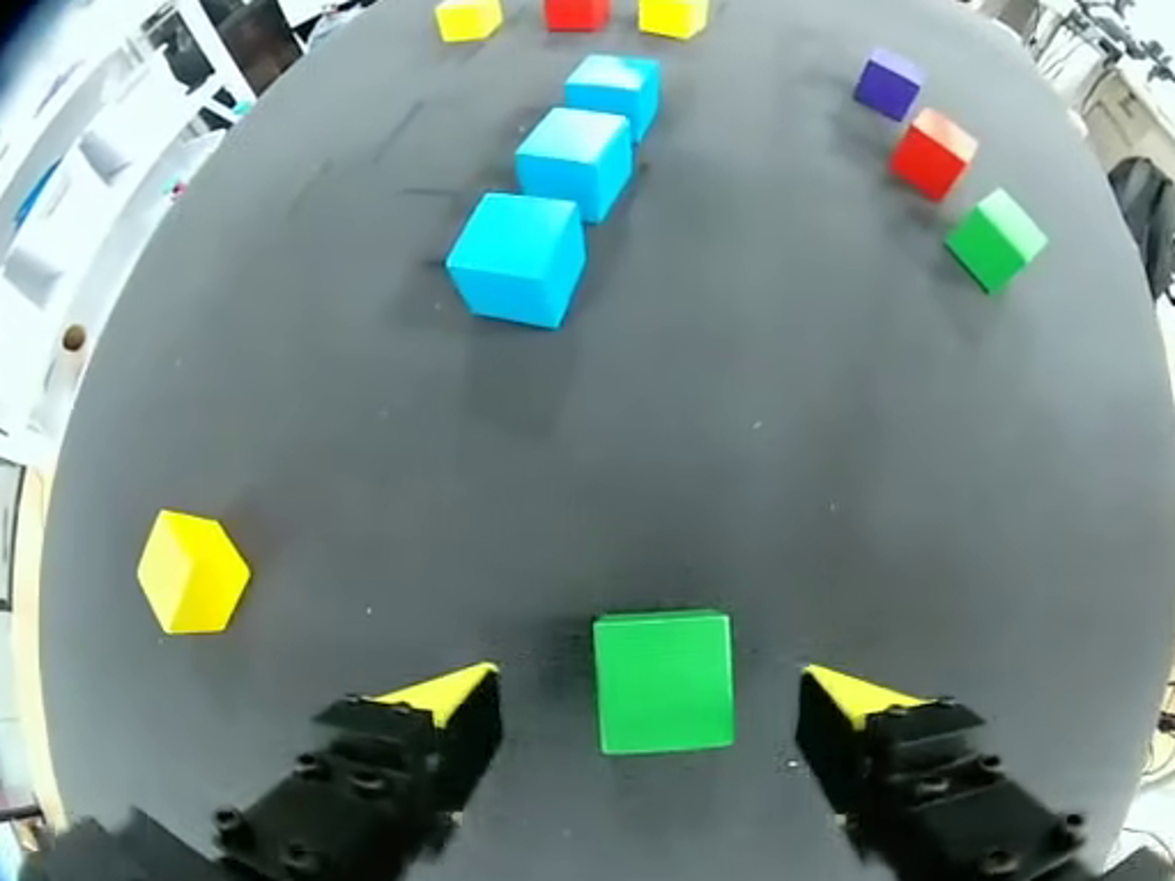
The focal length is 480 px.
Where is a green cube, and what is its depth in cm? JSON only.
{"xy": [663, 665], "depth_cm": 9.8}
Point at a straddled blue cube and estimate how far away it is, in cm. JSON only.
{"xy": [516, 263], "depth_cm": 11.6}
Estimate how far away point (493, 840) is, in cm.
11.3
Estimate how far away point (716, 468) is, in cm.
13.7
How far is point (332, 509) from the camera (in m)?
0.131
